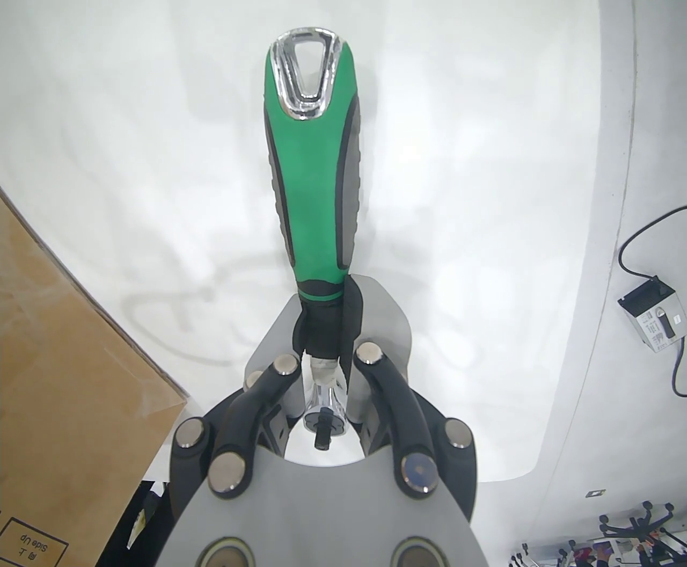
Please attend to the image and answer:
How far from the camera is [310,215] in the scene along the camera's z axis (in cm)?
8.1

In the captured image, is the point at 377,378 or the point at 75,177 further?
the point at 75,177

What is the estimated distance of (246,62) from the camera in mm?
81

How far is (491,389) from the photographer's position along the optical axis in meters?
0.162

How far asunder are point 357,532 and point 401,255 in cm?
9.4

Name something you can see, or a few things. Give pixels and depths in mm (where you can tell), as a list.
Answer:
- ratchet wrench [310, 176]: 73 mm
- power adapter [651, 314]

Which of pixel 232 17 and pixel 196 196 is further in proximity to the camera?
pixel 196 196

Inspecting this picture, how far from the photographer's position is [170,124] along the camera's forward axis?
9.4cm

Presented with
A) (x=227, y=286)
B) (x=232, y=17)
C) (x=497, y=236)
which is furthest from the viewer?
(x=227, y=286)

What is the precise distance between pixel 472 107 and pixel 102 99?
0.137 m

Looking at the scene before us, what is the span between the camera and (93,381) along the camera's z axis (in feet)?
0.474

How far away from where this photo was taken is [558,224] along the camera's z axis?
101 mm

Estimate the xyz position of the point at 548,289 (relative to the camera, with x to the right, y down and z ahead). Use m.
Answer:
(0.100, 0.000, 0.118)

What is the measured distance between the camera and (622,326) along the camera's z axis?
0.834 metres

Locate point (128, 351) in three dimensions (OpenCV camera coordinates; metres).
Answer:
(-0.136, 0.040, 0.167)

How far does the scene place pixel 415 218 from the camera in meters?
0.106

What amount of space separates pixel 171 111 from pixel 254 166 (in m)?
0.036
